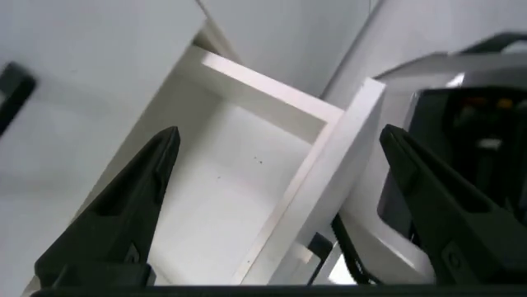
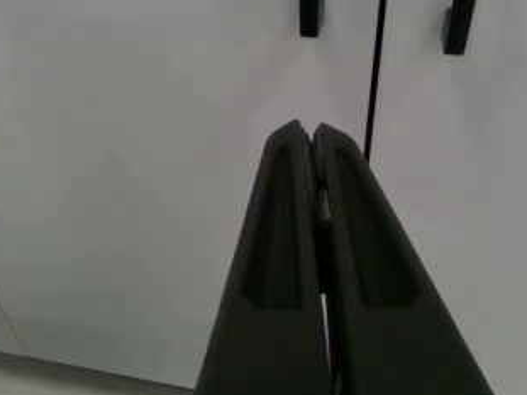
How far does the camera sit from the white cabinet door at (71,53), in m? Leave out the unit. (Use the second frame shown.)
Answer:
0.380
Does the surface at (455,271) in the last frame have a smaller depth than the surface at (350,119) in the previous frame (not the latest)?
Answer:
No
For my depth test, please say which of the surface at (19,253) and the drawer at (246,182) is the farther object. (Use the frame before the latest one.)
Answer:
drawer at (246,182)
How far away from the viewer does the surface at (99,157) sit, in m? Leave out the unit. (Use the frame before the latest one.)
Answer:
0.277
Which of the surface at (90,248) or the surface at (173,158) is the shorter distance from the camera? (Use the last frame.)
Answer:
surface at (173,158)
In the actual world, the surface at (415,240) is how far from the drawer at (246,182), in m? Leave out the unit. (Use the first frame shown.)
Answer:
0.304
